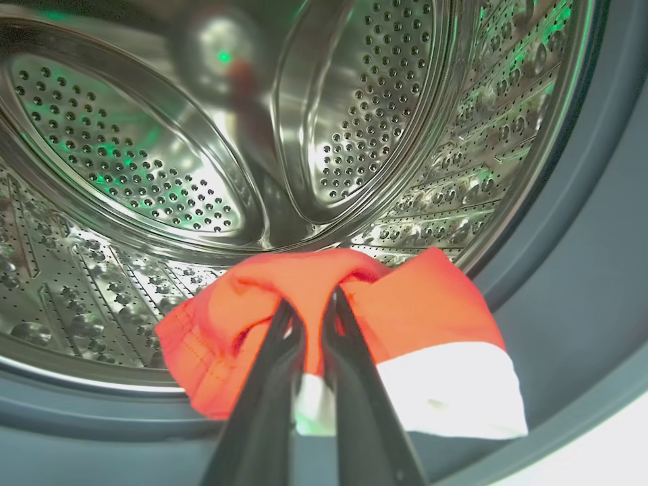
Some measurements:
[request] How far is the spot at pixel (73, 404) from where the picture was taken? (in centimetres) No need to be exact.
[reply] 18 cm.
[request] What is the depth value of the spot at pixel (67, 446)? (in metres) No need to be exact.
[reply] 0.16 m.
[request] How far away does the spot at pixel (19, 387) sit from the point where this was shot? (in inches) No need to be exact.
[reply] 7 in.
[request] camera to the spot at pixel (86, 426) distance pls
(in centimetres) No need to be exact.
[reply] 17 cm.
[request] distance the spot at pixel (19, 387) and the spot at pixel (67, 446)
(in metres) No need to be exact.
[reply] 0.05 m.
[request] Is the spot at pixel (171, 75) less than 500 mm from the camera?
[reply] Yes.
